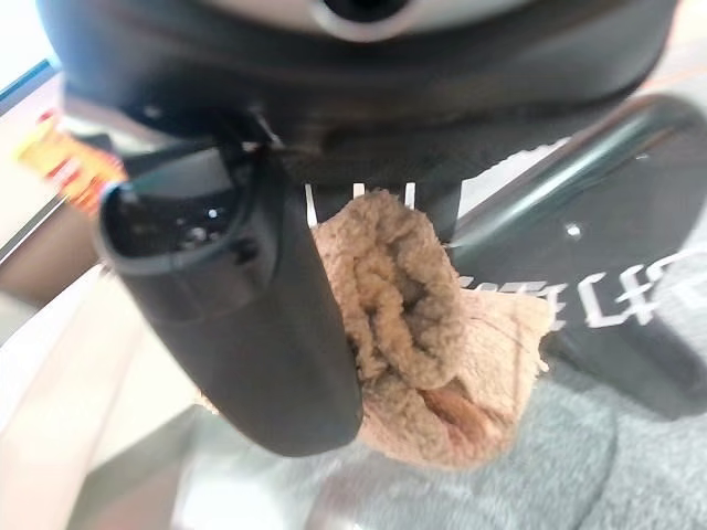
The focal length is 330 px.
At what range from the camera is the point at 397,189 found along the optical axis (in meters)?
0.090

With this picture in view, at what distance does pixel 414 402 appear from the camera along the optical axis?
0.083 meters

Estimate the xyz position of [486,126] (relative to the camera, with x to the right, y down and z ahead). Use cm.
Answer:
(2.1, -2.3, 5.1)

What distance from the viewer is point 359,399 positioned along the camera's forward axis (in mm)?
82

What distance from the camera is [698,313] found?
12.5 cm

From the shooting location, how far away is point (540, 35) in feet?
0.128

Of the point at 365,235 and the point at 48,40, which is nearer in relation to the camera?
the point at 48,40

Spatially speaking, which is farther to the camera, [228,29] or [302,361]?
[302,361]

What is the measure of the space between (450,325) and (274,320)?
1.68 inches

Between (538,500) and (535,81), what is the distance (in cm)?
14.3

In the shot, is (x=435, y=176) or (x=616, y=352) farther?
(x=616, y=352)

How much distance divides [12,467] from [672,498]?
0.363 metres

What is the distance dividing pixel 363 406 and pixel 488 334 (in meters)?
0.052

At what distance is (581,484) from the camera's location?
12.3 centimetres

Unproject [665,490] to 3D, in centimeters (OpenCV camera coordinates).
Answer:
(10.5, 7.1, 10.9)

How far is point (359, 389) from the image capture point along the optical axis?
0.269 feet

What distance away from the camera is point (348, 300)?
0.082m

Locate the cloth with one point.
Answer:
[425,319]
